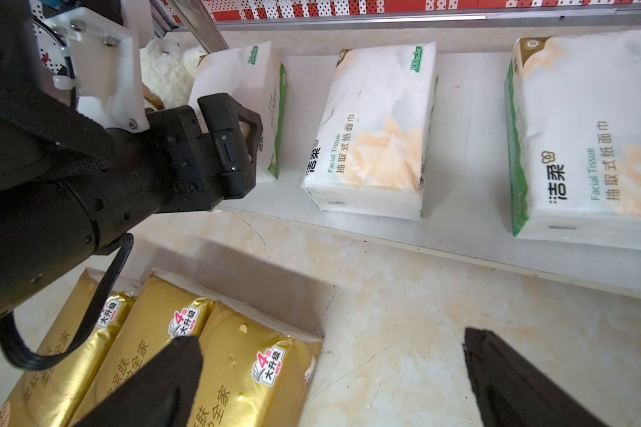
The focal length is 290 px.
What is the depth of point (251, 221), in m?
0.364
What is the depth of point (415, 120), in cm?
21.6
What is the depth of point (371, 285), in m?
0.296
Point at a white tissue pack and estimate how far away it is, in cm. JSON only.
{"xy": [613, 182], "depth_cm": 16.3}
